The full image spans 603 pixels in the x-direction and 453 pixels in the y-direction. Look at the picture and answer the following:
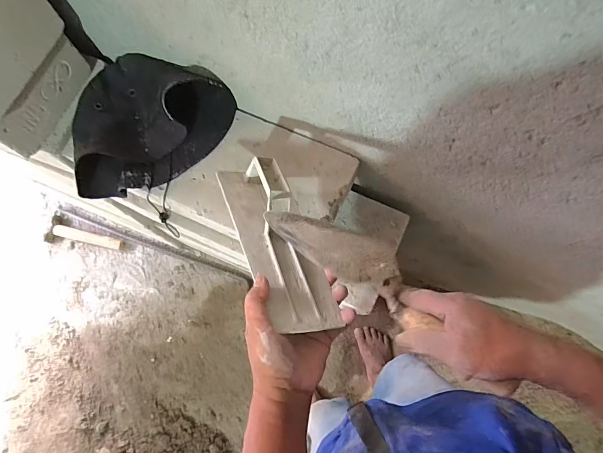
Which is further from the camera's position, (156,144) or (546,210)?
(156,144)

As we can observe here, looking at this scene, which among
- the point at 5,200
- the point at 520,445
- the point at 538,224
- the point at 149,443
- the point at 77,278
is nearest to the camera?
the point at 520,445

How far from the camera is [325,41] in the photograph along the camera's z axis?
0.410 meters

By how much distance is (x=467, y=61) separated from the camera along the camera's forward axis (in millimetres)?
351

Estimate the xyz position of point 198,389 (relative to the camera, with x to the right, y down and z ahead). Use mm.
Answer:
(-331, 526, 1193)

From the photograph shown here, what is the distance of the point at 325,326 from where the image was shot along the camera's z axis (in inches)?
15.59

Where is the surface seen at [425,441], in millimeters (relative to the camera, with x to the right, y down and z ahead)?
(126, 219, 377)

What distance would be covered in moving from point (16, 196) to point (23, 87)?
4.136 ft

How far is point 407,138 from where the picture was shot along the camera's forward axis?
0.513 m

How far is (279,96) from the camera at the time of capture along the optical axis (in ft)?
1.833

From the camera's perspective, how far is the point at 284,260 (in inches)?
17.88

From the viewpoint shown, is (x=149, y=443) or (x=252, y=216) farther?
(x=149, y=443)

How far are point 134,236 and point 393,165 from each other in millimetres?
1045

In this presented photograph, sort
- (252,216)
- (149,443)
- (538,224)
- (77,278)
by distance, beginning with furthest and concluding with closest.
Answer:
(77,278) → (149,443) → (538,224) → (252,216)

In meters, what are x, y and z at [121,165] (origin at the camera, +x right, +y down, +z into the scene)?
(-0.297, -0.100, 0.611)

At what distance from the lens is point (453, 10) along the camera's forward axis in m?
0.310

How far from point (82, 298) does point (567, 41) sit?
1441mm

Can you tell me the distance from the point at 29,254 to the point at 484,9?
71.45 inches

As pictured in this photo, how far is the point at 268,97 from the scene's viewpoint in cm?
57.7

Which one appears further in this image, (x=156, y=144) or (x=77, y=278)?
(x=77, y=278)

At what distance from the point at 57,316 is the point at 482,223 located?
4.391ft

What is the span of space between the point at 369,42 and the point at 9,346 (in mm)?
1545

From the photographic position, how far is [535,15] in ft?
0.934
